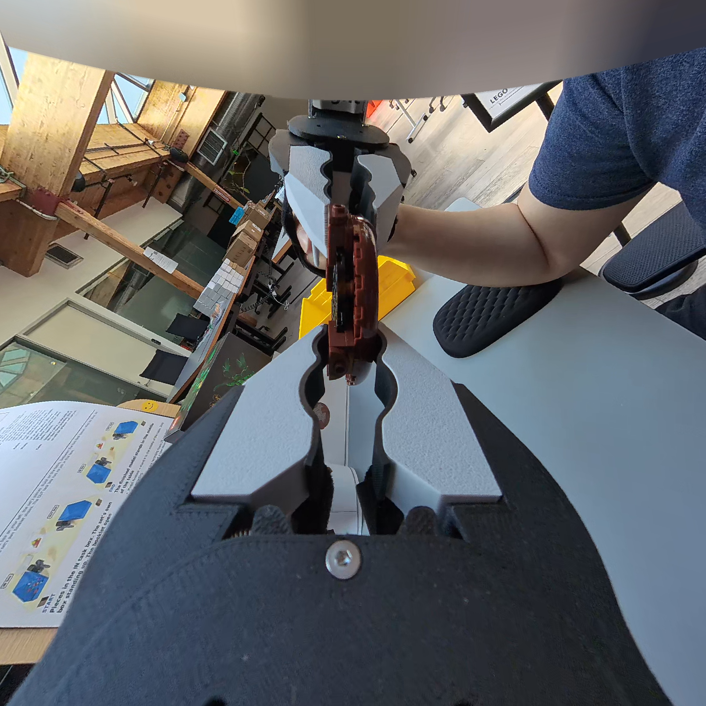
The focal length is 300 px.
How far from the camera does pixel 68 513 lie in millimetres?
388

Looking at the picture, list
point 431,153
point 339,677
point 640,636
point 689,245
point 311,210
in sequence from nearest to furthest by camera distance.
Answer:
1. point 339,677
2. point 311,210
3. point 640,636
4. point 689,245
5. point 431,153

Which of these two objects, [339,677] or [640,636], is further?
[640,636]

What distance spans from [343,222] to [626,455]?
12.61 inches

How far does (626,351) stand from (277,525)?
38.5 centimetres

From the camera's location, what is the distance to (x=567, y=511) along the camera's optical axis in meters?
0.061

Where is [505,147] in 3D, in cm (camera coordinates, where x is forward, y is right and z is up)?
(207.2, 106.6, 143.6)

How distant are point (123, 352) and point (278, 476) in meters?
5.792

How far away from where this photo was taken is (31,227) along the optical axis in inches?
152.27

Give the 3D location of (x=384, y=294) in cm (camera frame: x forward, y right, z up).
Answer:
(63.7, 6.8, 12.6)

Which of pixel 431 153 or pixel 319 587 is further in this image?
pixel 431 153

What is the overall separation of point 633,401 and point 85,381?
5429 millimetres

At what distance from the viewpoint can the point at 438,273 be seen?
352mm

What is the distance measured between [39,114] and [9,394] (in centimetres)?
314.0

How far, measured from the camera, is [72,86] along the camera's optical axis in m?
3.137

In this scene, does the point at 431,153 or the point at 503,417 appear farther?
the point at 431,153

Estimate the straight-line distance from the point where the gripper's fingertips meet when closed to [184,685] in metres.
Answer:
0.130

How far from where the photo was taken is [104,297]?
4.983m

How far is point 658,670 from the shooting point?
197 millimetres

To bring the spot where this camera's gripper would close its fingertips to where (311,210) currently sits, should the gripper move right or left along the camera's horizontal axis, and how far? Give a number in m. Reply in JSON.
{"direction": "left", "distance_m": 0.020}

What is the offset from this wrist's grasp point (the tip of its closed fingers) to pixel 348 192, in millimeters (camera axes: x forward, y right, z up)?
(65, -3, 103)

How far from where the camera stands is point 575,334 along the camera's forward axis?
0.349 meters

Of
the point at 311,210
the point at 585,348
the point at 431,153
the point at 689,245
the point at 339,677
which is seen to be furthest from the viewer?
the point at 431,153

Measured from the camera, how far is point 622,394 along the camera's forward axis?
28.7 cm

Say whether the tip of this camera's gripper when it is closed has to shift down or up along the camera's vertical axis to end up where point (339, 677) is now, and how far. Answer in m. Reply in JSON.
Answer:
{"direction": "down", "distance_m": 0.057}

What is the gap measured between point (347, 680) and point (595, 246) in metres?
0.435

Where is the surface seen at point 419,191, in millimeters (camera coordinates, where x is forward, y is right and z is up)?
(2803, 625, 1533)
